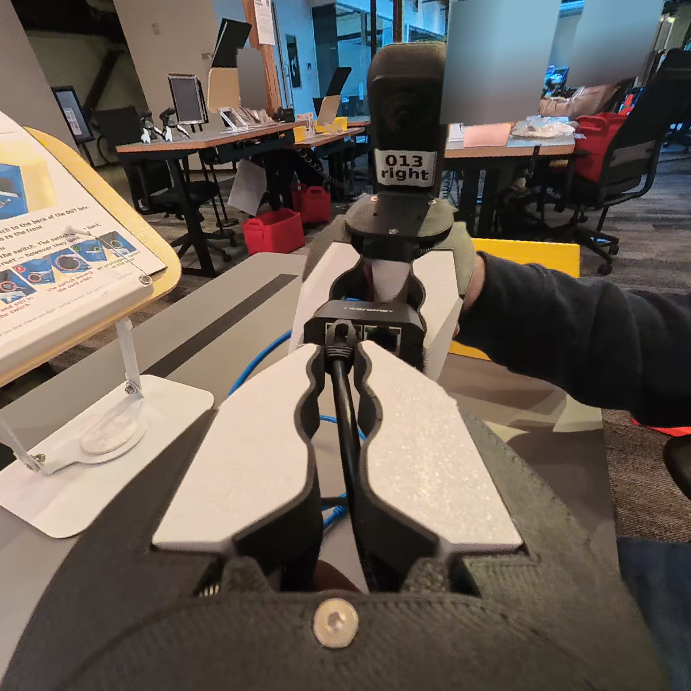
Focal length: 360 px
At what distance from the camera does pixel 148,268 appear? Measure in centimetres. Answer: 41.3
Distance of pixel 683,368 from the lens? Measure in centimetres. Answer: 30.8
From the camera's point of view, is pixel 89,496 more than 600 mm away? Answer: nope
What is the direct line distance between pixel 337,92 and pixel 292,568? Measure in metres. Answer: 3.988
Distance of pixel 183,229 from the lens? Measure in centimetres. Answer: 392.2
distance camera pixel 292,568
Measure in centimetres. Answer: 27.9
